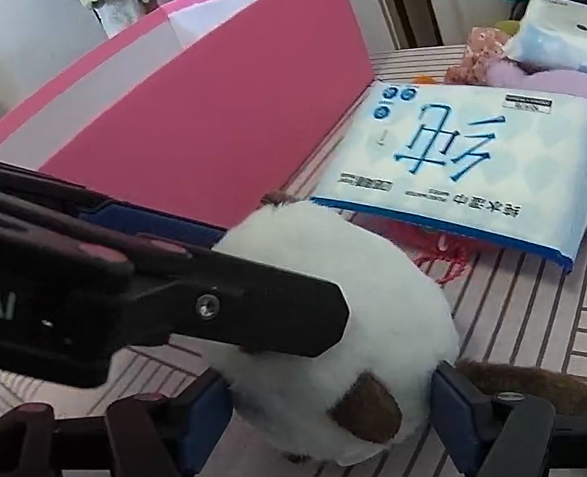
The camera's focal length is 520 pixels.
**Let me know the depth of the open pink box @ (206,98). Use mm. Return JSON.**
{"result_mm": 268}

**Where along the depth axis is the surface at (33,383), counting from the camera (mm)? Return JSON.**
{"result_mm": 269}

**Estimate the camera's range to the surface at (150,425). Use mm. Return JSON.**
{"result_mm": 86}

